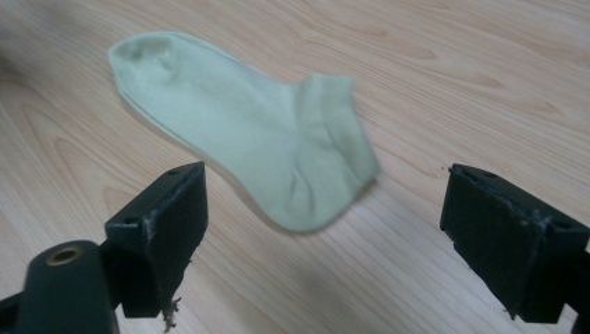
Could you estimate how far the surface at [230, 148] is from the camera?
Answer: approximately 18.0 centimetres
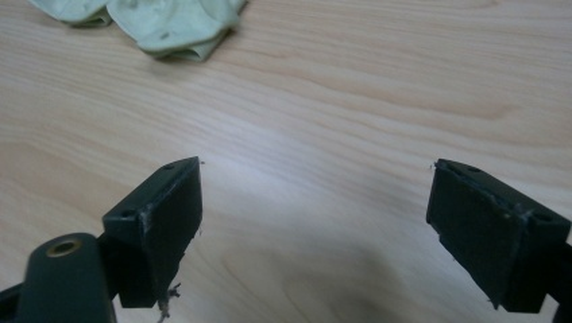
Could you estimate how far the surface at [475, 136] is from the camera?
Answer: approximately 15.0 centimetres
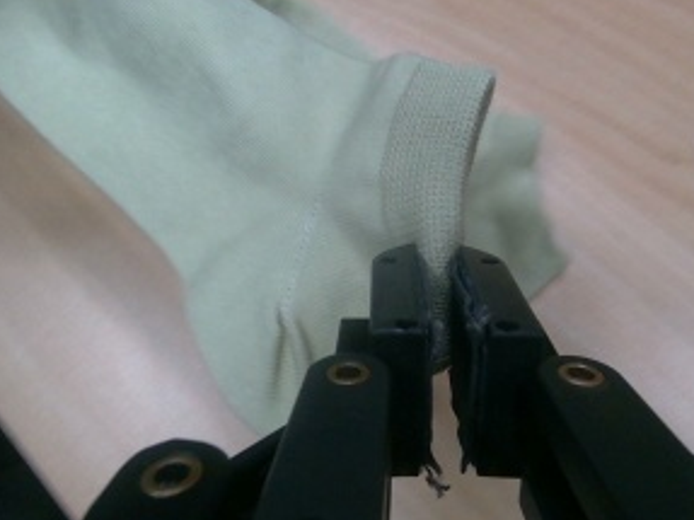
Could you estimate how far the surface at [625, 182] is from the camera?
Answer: approximately 20.5 centimetres
